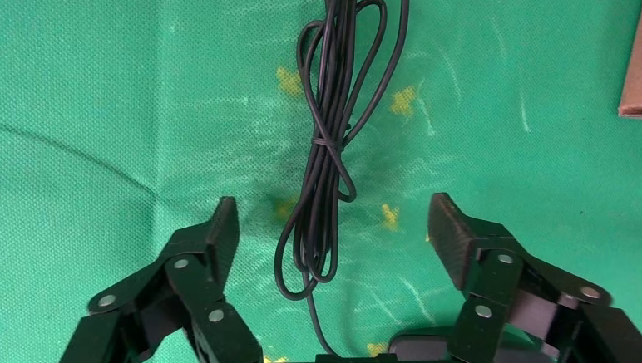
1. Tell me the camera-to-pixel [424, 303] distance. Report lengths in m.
Around 0.211 meters
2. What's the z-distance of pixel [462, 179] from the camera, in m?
Around 0.202 meters
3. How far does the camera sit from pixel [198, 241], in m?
Around 0.117 meters
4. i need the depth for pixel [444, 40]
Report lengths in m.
Around 0.186 meters
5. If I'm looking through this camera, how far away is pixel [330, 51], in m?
Around 0.156 meters
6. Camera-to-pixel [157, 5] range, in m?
Around 0.153 meters
